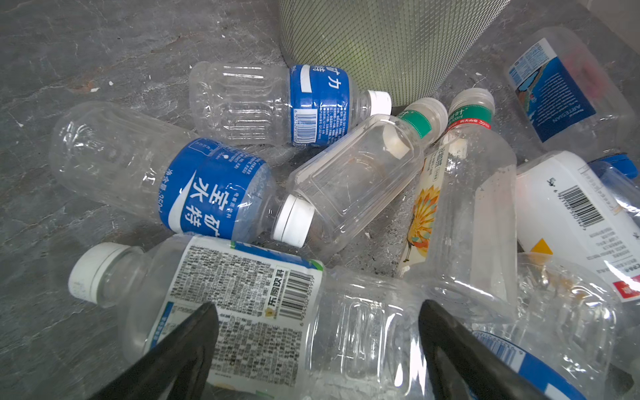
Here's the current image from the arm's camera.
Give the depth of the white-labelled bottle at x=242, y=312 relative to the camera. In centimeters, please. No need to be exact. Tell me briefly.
Close to 11 centimetres.
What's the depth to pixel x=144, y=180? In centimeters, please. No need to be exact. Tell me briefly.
Looks like 13 centimetres.
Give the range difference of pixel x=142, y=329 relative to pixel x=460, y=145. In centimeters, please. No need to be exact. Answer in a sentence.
That's about -9 centimetres.
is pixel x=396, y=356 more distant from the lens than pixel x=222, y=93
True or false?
false
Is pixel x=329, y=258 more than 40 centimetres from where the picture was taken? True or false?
false
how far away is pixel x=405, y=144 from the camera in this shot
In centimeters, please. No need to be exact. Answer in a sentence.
That's 18 centimetres.
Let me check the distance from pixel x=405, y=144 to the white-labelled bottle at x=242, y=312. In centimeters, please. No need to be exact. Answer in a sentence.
I'd say 15 centimetres.
